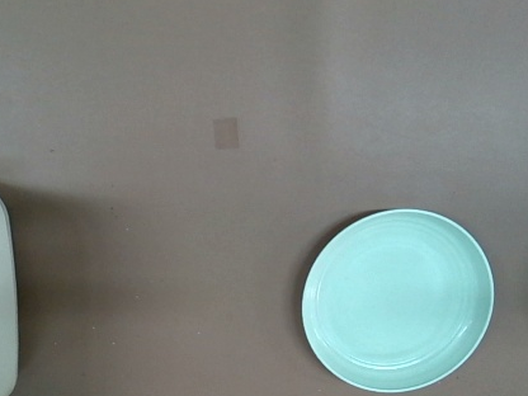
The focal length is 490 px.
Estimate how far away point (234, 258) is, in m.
0.522
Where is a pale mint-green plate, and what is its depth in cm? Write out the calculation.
Location: (399, 290)
Endpoints: (303, 300), (493, 300)
Apparent size = 493 - 303 = 190 px
True size: about 19.8 cm
Distance = focal length * true size / apparent size = 490 * 19.8 / 190 = 51.1 cm
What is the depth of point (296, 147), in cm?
49.7
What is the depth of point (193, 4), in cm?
46.9
